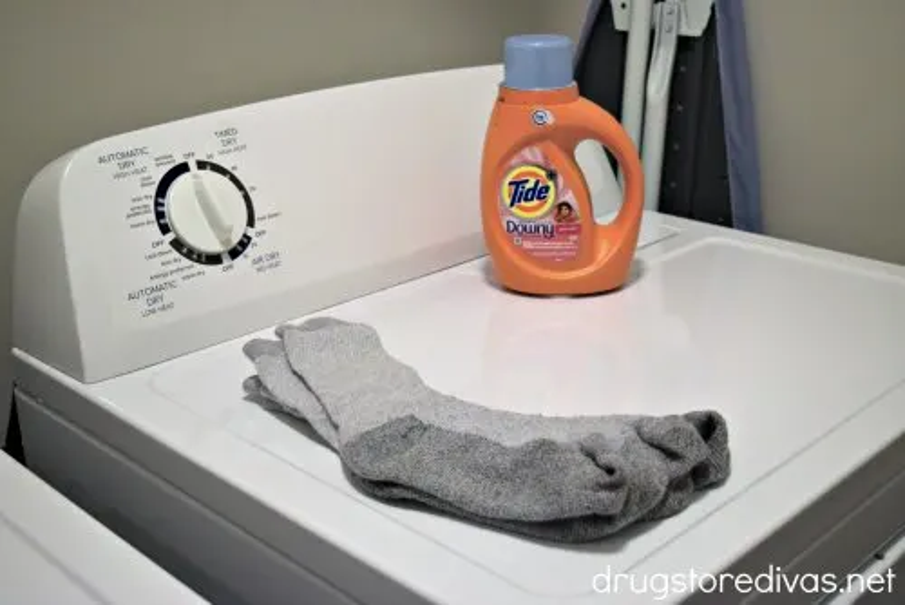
Please determine how far apart the pair of rolled socks located at (x=484, y=441) and the blue bottle cap located at (x=538, y=62) are. Answer in m. Leave out the unit. -> 0.43
Looking at this photo, is the bottle handle located at (x=623, y=156) farther from the camera than the pair of rolled socks located at (x=484, y=441)? (Y/N) -> Y
What distance separates the orange detergent bottle located at (x=552, y=180) from the camera? Answer in m. Leave out the unit. -> 1.47
Could you estimate how far the blue bottle cap located at (x=538, y=62) is from the camera? Answer in m. Leave out the unit. -> 1.44
Measure how far the orange detergent bottle located at (x=552, y=180) and the bottle handle located at (x=623, y=156) are from each other. Answer in m. Leave out the unit. -> 0.07
Between the surface at (x=46, y=76) and the surface at (x=478, y=520), what's closest to the camera? -> surface at (x=478, y=520)
Roughly how far is the detergent bottle label located at (x=538, y=209) from the surface at (x=46, y=76) in the actual scene? Answer in m. Leave out the unit. -> 0.47
